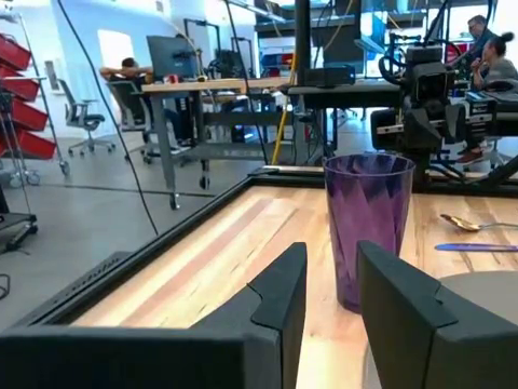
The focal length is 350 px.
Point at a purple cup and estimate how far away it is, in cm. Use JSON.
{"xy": [369, 178], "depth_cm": 31.4}
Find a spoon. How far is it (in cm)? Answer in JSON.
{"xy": [461, 223], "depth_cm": 56.4}
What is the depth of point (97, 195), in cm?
342.4
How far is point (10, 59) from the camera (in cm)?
328.3
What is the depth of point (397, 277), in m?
0.078
